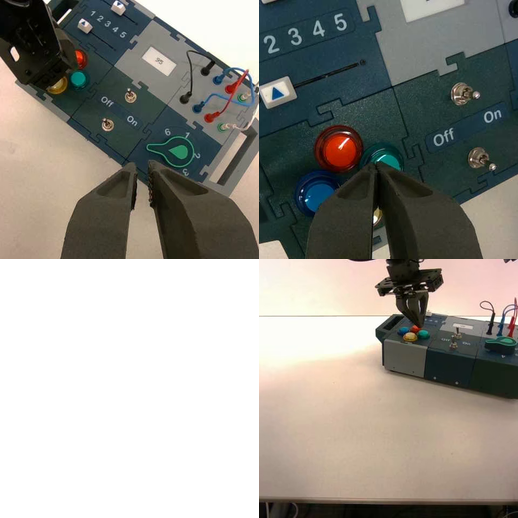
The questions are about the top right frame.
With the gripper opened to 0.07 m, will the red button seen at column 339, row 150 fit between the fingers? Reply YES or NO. YES
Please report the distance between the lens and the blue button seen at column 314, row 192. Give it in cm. Roughly 14.9 cm from the viewpoint.
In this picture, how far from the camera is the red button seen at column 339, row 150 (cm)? I'd estimate 14.9 cm.
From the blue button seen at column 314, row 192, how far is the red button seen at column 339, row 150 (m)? approx 0.031 m
